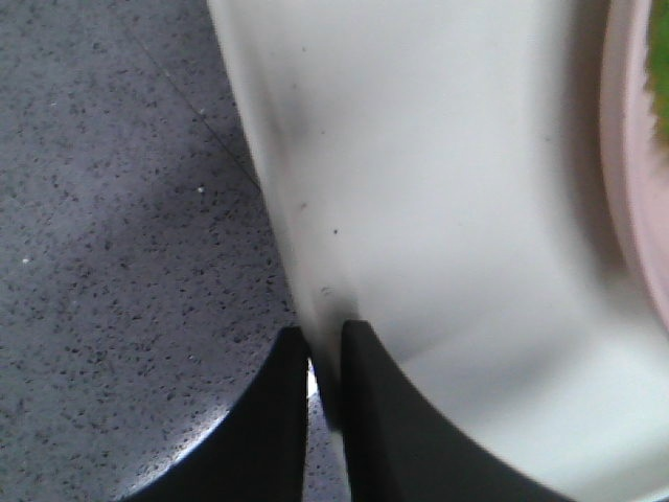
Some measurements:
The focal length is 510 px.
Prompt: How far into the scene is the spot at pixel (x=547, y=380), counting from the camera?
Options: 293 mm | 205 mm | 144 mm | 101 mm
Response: 144 mm

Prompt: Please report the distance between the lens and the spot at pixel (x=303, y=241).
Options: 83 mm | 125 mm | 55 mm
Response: 125 mm

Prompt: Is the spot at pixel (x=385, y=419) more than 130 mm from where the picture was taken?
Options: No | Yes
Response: No

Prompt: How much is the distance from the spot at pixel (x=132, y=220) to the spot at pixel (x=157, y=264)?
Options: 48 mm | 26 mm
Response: 26 mm

